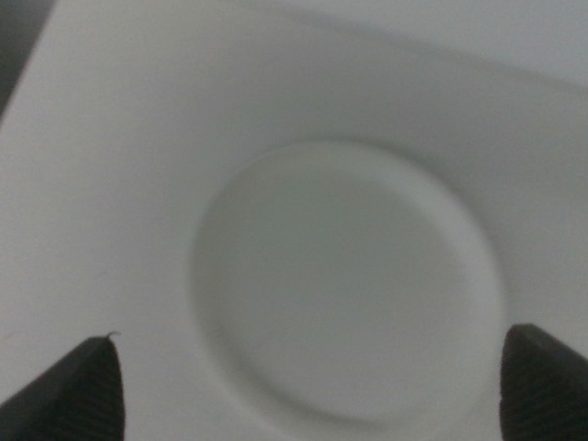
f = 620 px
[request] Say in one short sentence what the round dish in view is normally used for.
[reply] It is normally used for holding or serving food.
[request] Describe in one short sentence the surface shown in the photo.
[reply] It is a plain, pale white or light grey flat surface.
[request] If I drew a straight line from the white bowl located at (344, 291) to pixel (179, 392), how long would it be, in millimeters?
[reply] Looks like 117 millimetres.
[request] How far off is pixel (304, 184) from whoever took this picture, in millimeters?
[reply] It's about 420 millimetres away.
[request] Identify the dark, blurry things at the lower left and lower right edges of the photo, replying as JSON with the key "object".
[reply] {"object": "gripper fingers"}
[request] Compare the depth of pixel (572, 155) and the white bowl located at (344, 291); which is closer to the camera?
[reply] It looks like the white bowl located at (344, 291) is nearer.
